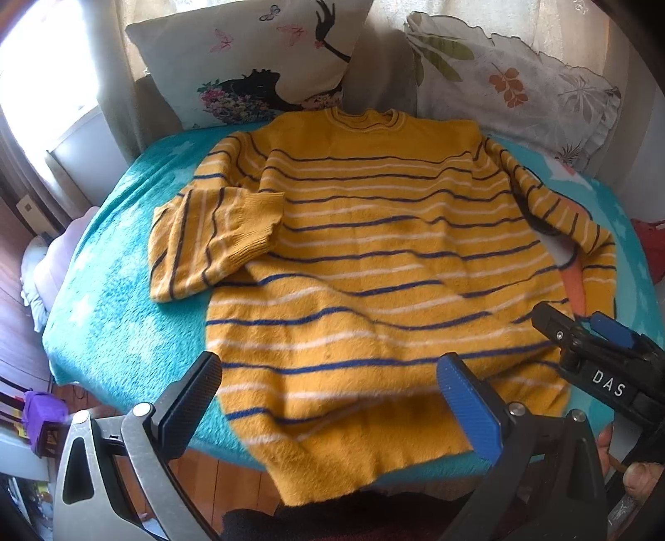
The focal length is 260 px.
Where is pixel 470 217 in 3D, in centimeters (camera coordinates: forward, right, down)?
(25.7, 16.2, -7.0)

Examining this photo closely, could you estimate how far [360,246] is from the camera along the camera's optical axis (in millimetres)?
241

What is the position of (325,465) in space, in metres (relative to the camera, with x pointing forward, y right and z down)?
(0.142, -0.003, 0.129)

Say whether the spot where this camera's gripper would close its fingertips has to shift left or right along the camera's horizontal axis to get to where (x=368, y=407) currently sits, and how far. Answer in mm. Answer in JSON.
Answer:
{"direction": "right", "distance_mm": 28}

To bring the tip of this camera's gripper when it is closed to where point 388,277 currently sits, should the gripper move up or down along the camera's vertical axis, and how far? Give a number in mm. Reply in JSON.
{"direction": "up", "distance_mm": 36}

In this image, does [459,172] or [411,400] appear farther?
[459,172]

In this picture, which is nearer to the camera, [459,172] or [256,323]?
[256,323]

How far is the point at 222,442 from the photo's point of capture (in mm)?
166

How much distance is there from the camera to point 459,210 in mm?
260

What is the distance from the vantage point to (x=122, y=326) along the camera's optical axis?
0.218 meters

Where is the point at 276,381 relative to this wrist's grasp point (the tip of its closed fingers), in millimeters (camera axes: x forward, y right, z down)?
(47, -40, 43)

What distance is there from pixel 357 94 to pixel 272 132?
7.87 inches

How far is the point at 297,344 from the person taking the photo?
192mm

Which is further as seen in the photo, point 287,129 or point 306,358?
point 287,129

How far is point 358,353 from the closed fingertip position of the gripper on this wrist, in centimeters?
3.2

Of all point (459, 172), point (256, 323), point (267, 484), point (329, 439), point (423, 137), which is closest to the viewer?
point (329, 439)

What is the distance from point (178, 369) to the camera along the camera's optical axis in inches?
7.68

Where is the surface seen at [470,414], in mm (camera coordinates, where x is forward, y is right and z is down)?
(72, 51, 49)

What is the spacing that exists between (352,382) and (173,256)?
206mm

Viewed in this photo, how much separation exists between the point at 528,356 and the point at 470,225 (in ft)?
0.516

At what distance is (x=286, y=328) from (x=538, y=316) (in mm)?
188

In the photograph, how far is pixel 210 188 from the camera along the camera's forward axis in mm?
244

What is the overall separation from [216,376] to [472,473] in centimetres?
21.6

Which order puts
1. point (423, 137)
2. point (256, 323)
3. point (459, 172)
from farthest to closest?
point (423, 137) > point (459, 172) > point (256, 323)

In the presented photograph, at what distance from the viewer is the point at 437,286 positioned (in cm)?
20.6

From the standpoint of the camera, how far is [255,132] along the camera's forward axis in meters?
0.358

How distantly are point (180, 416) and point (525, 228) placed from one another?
1.199 feet
